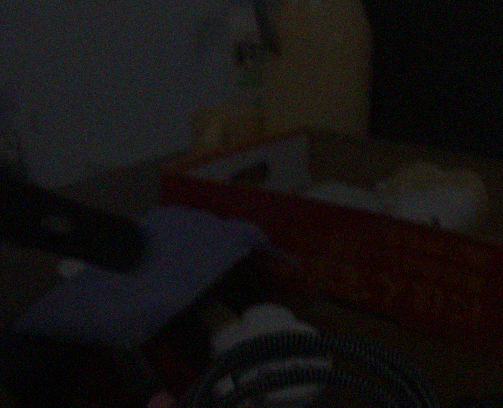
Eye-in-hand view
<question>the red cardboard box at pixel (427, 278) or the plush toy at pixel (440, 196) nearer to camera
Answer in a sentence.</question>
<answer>Of the plush toy at pixel (440, 196) and the red cardboard box at pixel (427, 278), the one nearer the lens is the red cardboard box.</answer>
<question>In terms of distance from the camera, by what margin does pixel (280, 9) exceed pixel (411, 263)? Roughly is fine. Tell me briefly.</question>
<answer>Relative to pixel (411, 263), pixel (280, 9) is further back by 31 cm.</answer>
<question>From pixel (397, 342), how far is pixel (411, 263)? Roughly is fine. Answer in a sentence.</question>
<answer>Measured point to point, pixel (397, 342) and pixel (411, 263) are 5 cm apart.</answer>
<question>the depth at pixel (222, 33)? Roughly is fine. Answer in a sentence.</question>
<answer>The estimated depth of pixel (222, 33) from the camera is 97 cm.</answer>
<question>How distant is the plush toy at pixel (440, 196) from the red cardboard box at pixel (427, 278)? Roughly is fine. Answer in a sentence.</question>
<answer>Between the red cardboard box at pixel (427, 278) and the plush toy at pixel (440, 196), the distance is 14 cm.</answer>
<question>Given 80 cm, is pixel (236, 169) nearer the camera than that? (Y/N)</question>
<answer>Y</answer>
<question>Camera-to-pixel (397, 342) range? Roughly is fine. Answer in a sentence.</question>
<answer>From the viewpoint of this photo, pixel (397, 342) is 25 cm away.</answer>
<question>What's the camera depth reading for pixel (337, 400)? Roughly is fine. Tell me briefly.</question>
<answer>The camera is separated from pixel (337, 400) by 21 cm.</answer>
